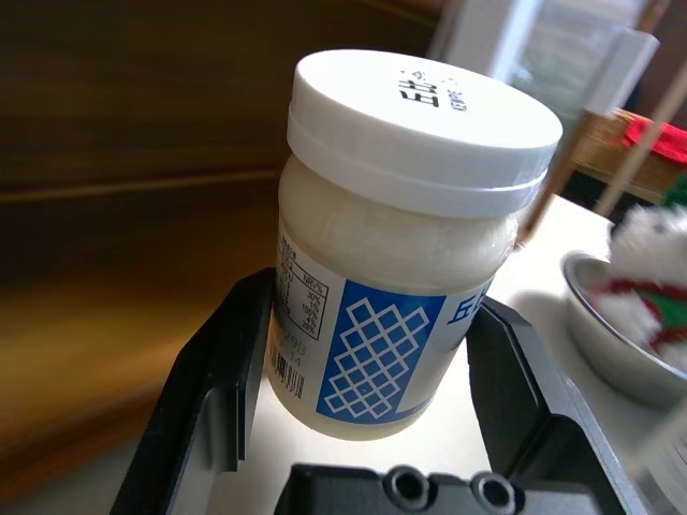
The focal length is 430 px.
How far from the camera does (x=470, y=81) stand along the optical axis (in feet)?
0.305

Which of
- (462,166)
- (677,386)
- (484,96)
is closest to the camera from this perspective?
(462,166)

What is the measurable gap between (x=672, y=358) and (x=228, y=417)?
0.859 ft

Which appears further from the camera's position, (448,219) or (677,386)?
(677,386)

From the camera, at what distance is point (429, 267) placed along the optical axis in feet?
0.249

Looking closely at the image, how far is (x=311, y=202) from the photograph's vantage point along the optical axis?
7.8 centimetres

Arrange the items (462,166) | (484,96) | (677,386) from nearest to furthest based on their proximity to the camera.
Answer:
(462,166) < (484,96) < (677,386)

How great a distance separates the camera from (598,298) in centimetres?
27.1

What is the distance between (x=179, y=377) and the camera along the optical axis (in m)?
0.072

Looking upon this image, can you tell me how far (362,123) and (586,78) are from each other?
33.6 cm

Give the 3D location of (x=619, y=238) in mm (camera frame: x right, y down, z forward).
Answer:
(175, -13, 266)

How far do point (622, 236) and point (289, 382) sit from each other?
25.1 centimetres

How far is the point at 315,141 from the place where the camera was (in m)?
0.070

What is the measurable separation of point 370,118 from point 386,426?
0.079 meters

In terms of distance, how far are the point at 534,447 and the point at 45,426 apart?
125 mm

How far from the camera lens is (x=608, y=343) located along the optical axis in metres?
0.246

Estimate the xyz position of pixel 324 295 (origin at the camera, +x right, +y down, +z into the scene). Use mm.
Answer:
(-4, 7, 85)

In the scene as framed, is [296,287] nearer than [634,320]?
Yes

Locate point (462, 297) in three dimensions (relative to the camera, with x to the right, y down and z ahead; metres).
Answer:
(0.023, 0.008, 0.084)

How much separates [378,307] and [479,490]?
0.035 meters

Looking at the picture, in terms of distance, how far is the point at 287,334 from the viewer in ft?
0.329

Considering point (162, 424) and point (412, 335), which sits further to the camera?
point (412, 335)

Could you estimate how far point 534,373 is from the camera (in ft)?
0.259
